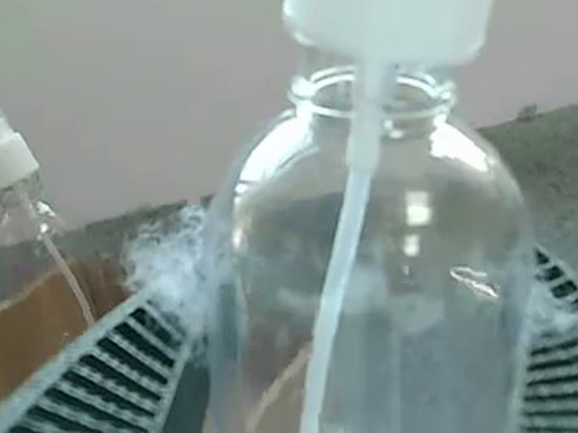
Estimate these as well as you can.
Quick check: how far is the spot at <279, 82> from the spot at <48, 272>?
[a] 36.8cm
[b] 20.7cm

b

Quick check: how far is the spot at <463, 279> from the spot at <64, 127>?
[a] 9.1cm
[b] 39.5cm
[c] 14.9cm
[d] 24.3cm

b

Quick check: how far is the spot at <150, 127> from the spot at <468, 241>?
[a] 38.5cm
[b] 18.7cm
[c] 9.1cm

a

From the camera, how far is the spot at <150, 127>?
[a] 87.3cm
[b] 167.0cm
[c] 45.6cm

c

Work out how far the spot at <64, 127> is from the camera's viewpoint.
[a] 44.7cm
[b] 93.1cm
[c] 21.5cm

a

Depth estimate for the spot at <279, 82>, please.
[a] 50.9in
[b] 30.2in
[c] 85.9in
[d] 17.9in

d

